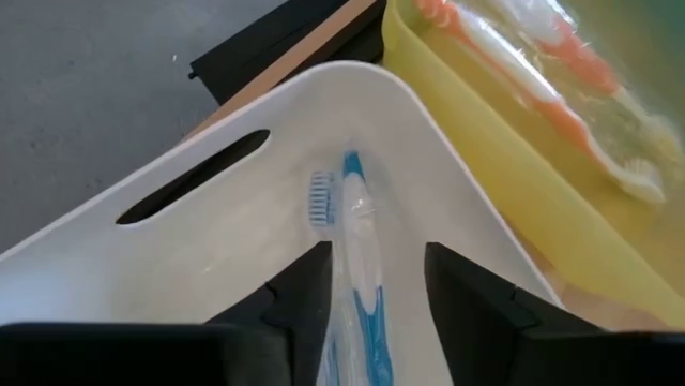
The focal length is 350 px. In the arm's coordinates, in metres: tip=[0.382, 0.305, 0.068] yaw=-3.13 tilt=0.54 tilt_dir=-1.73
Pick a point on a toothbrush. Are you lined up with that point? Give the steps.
Toothbrush: at (636, 176)
Going straight down, the gripper lands at: (357, 258)
Gap right in the image: about 0.145 m
Gap up in the image: about 0.041 m
Image right, in the arm's axes = (cos(yaw), sin(yaw)) = (cos(-3.13), sin(-3.13)) = (-1.000, -0.012)
Image up, in the arm's axes = (-sin(yaw), cos(yaw)) = (0.012, -1.000)
Move = gap right * image right + gap up * image up = 0.145 * (-1.000, -0.012) + 0.041 * (0.012, -1.000) = (-0.145, -0.043) m
New position = tip + move = (0.382, 0.305) + (-0.145, -0.043) = (0.237, 0.262) m
Distance to move = sqrt((-0.145)^2 + (-0.043)^2) = 0.151 m
Lined up (within 0.02 m)? 0.151 >= 0.02, so no
